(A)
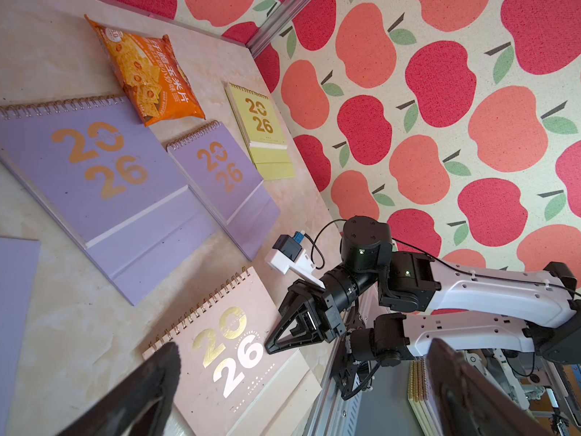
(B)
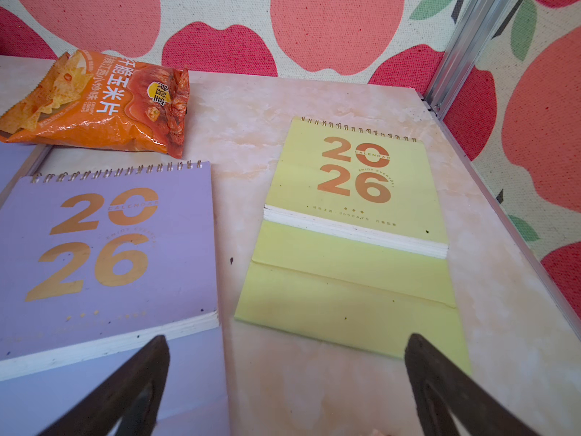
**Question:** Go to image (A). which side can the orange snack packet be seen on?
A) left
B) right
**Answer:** A

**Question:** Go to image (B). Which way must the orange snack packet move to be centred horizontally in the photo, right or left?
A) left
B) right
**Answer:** B

